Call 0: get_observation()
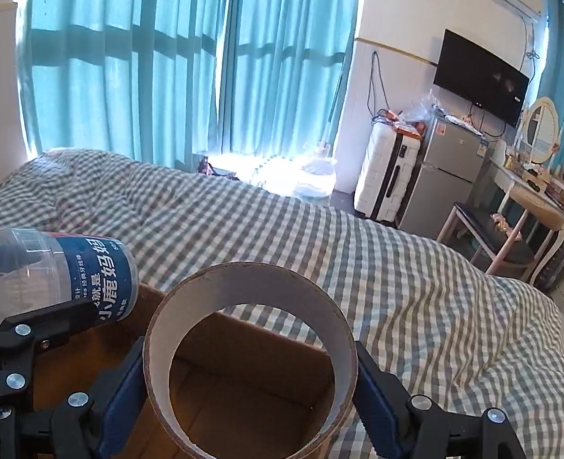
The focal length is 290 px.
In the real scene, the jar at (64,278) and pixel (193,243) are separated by 26.3 cm, point to point.
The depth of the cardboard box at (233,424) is 19.9 cm.
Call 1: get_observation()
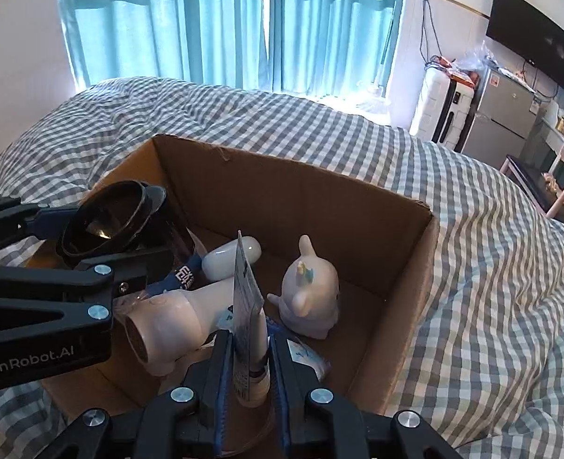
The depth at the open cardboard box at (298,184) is 18.8 cm.
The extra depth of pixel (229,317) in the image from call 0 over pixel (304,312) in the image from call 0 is 4.4 cm.
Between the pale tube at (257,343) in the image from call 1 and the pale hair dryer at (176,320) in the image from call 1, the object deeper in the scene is the pale hair dryer.
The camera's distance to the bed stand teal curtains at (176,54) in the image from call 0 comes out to 131.8 cm.
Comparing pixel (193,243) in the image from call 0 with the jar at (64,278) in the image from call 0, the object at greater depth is pixel (193,243) in the image from call 0.
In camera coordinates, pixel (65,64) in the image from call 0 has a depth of 71.6 cm.
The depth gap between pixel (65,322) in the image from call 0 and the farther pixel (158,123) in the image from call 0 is 131.4 cm.
